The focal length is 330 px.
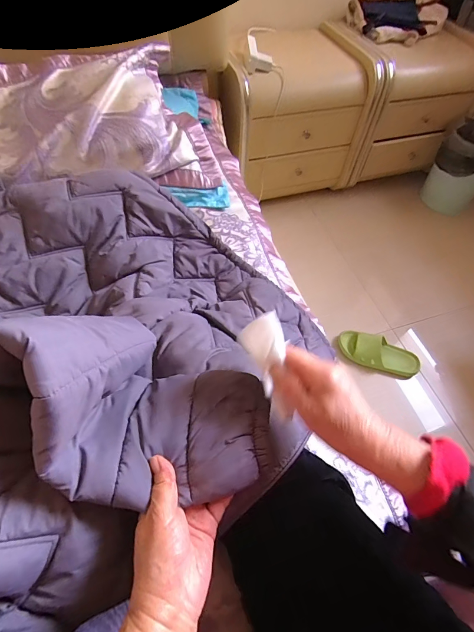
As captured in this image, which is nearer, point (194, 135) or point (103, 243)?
point (103, 243)

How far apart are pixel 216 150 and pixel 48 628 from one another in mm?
929

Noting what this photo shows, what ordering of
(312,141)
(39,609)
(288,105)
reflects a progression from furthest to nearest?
(312,141) → (288,105) → (39,609)

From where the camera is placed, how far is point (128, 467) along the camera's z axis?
29.7 centimetres

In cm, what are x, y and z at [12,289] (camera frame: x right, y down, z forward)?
(-34.6, -4.0, 51.1)

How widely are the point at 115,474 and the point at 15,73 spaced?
0.867 meters

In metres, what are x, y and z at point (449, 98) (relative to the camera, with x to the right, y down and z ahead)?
(0.763, -0.780, 1.192)

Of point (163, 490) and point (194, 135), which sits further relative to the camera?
point (194, 135)

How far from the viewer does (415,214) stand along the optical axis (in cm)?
154.8

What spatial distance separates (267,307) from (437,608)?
394mm

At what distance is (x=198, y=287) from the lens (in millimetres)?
565

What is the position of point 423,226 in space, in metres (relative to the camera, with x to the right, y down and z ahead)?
(0.885, -0.424, 1.576)

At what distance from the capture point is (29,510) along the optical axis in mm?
279

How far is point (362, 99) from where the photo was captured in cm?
106.7

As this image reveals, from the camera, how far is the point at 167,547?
0.842ft

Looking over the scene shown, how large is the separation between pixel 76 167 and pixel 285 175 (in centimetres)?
79.4

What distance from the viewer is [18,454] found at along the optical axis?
0.290 m

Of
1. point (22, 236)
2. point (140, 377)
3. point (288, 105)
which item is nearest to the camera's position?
point (140, 377)

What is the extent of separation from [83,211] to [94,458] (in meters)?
0.395

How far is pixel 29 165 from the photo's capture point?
2.197 ft

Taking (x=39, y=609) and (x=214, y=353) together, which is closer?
(x=39, y=609)

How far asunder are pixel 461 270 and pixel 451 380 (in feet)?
2.269

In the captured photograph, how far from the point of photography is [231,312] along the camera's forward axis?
529 millimetres
